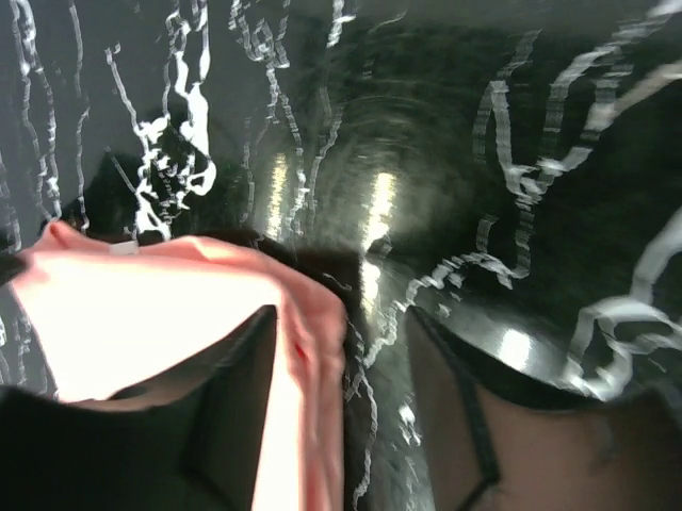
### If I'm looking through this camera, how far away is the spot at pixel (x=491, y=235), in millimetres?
148

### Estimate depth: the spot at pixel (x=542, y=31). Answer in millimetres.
124

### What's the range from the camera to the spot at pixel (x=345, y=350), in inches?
7.6

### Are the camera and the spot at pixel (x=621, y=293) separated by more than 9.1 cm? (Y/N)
Y

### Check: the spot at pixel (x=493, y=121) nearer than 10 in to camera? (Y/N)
Y

